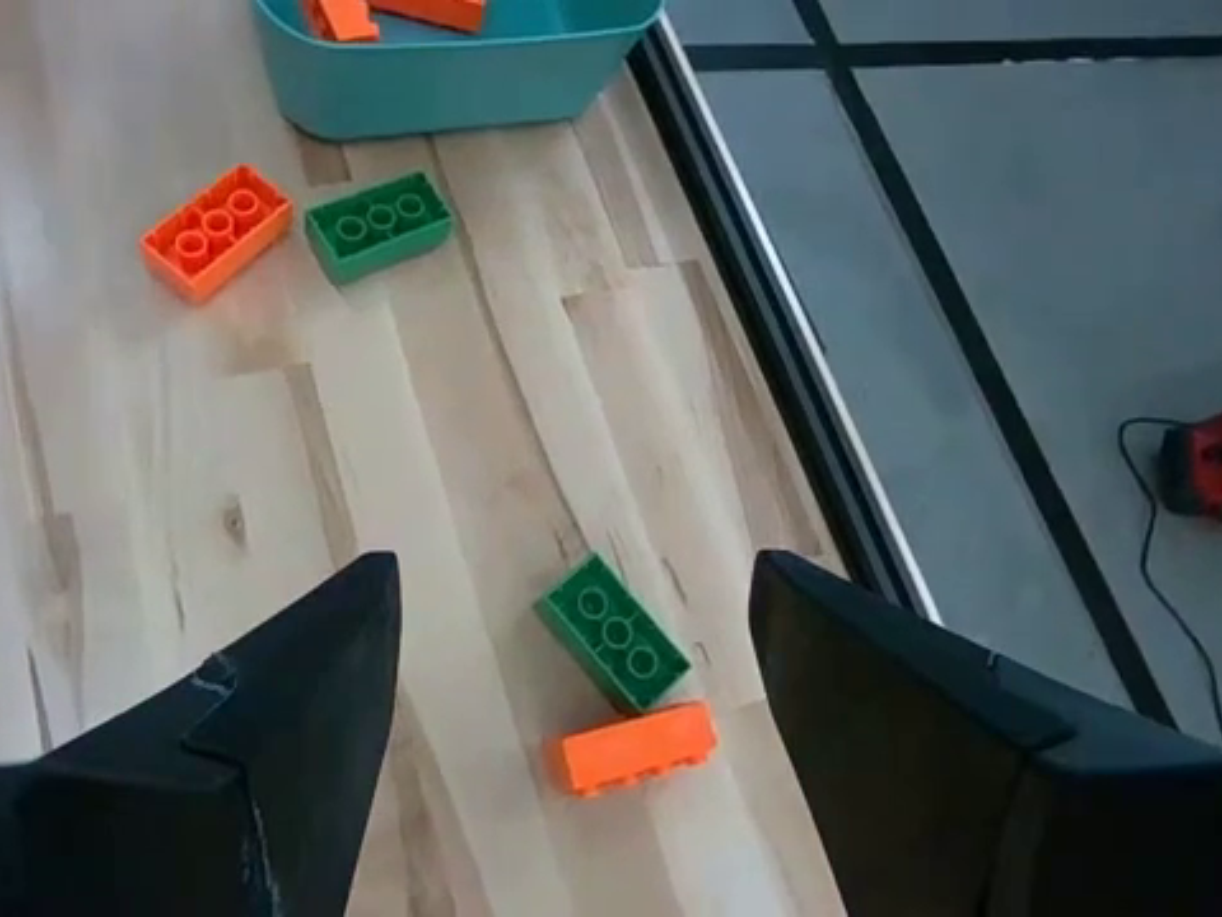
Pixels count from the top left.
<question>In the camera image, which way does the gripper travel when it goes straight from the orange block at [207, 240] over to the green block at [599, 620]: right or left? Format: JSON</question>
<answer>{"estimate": "right"}</answer>
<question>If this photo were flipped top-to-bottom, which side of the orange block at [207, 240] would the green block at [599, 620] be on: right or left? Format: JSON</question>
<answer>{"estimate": "right"}</answer>
